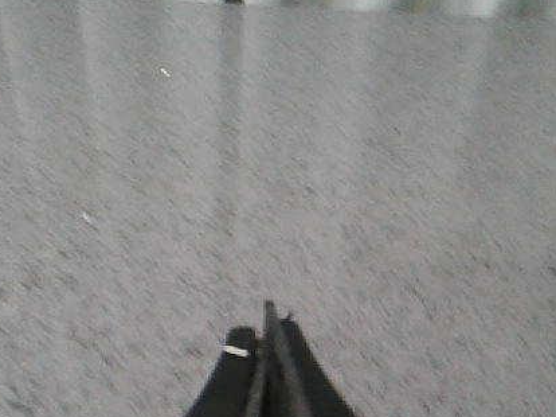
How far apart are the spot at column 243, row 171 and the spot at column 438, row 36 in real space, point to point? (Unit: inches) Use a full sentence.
The distance from the spot at column 243, row 171 to the spot at column 438, row 36 is 12.1 in.
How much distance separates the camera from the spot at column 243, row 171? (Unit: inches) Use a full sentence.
The camera sees the spot at column 243, row 171 at a depth of 14.6 in.
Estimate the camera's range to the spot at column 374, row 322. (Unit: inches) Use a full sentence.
The scene depth at the spot at column 374, row 322 is 10.7 in.
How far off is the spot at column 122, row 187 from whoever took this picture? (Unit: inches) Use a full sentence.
The spot at column 122, row 187 has a depth from the camera of 13.8 in.
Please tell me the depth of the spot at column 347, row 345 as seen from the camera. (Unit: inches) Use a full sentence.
From where the picture was taken, the spot at column 347, row 345 is about 10.2 in away.
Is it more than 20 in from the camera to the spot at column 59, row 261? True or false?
False.
